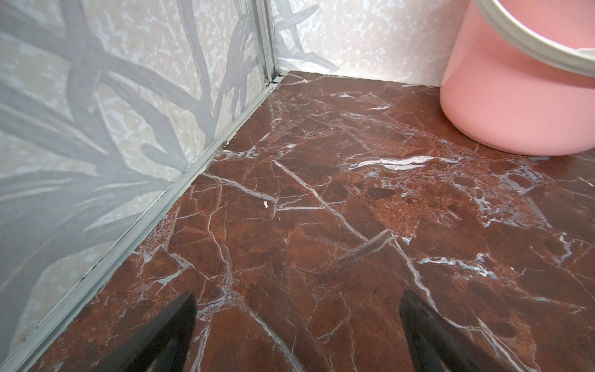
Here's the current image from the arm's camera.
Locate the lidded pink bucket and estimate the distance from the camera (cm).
(x=515, y=96), 19.6 centimeters

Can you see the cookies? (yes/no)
No.

